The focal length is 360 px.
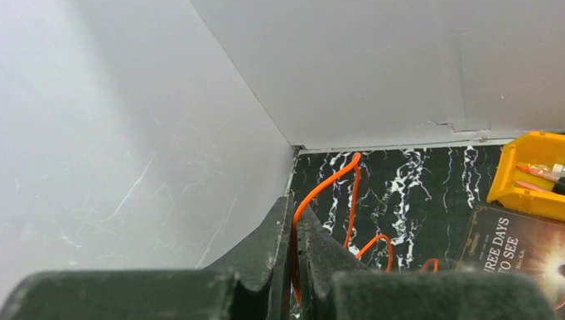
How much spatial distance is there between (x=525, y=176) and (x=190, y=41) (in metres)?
0.61

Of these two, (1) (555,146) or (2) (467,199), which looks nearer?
(1) (555,146)

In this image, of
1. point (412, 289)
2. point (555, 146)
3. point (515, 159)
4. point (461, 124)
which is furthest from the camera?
point (461, 124)

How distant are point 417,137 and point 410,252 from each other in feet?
0.81

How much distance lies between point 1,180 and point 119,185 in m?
0.14

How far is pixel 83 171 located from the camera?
17.77 inches

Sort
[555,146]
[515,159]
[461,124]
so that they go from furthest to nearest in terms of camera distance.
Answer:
1. [461,124]
2. [515,159]
3. [555,146]

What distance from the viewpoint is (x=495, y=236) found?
1.814 ft

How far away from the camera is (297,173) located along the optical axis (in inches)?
32.78

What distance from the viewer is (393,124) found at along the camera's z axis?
73.6cm

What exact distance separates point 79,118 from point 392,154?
568 mm

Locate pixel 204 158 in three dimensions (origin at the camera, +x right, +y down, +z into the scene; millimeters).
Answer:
(-136, -2, 633)

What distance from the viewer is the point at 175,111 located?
1.902 ft

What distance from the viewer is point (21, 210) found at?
39.4cm

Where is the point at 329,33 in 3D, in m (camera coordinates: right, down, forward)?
(0.080, -0.214, 0.600)

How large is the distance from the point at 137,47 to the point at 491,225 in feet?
2.01

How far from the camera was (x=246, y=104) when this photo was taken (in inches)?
29.20

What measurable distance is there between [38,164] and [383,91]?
549mm

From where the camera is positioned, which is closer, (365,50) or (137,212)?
(137,212)

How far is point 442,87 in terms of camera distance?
2.053ft

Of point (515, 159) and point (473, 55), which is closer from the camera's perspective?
point (473, 55)

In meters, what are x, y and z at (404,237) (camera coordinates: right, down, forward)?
(0.220, 0.139, 0.632)

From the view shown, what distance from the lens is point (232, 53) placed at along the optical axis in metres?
0.69
